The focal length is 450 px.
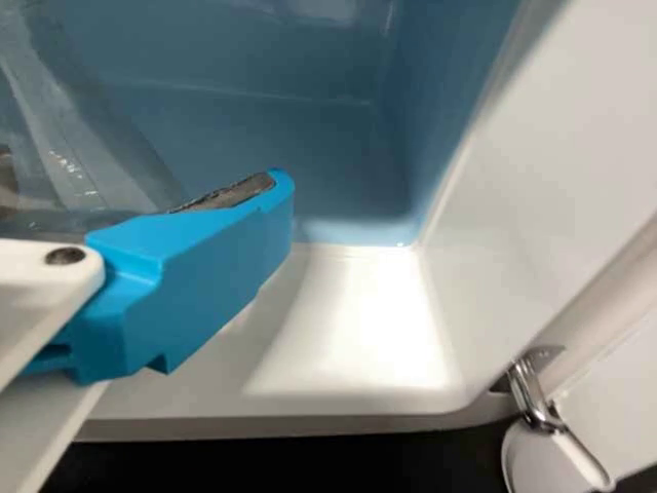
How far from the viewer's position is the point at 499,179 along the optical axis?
0.15 m

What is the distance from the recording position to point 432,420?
0.577 ft

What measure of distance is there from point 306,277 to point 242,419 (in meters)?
0.07

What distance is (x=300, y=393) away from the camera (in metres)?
0.17

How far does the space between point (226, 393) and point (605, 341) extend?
12.3 cm

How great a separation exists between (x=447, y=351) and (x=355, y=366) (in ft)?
0.12

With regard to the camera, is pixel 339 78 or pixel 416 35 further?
pixel 339 78

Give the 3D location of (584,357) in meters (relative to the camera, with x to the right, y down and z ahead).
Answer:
(0.075, 0.032, 0.130)

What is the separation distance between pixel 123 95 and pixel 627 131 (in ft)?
0.88

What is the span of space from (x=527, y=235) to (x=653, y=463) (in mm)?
67

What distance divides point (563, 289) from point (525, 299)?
0.02 m

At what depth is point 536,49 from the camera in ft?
0.44

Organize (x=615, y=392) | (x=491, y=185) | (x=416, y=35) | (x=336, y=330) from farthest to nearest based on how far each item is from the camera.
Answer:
(x=416, y=35), (x=336, y=330), (x=491, y=185), (x=615, y=392)

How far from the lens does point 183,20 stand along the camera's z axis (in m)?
0.26

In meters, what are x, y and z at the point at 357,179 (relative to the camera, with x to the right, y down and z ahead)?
(0.019, -0.038, 0.249)

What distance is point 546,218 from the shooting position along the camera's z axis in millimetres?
128

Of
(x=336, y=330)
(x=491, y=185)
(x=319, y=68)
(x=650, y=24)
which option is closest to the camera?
(x=650, y=24)

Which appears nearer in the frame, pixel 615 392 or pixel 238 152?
pixel 615 392

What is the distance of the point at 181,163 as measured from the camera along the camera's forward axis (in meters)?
0.24

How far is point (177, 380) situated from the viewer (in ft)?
0.55

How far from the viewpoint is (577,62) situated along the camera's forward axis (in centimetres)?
11.8

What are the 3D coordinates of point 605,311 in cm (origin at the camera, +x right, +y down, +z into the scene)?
(7.5, 1.7, 12.0)
